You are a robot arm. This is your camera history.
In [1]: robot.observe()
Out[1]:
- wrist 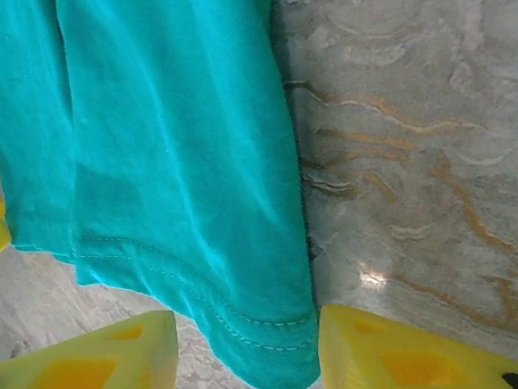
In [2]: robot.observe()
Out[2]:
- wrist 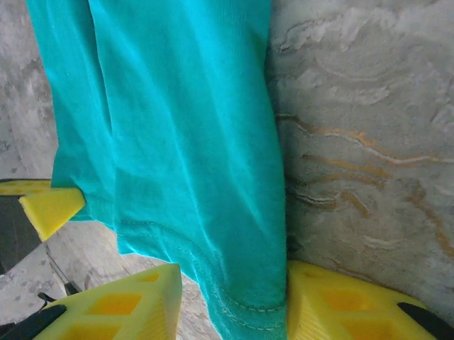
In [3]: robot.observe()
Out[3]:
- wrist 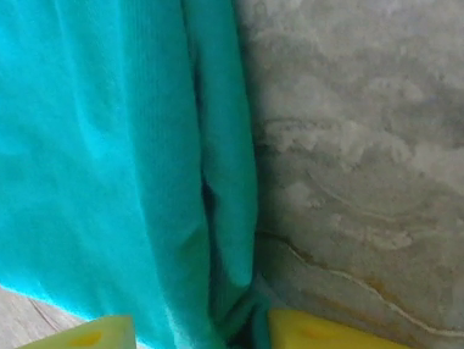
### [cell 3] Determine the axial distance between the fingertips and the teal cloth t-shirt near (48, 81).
49 mm

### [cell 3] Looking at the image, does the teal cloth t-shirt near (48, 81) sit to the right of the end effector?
no

